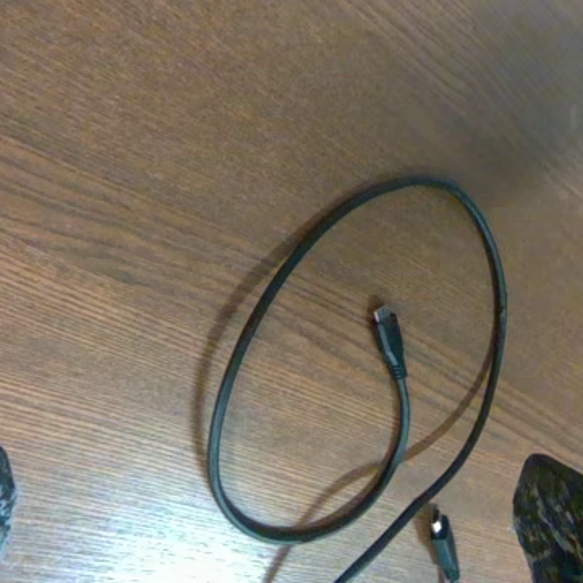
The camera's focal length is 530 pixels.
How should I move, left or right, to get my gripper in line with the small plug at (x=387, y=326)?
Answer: Right, I think.
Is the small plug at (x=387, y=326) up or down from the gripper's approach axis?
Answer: It's down in the gripper's frame.
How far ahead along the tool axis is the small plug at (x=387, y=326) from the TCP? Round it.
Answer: 19 cm in the pointing direction.
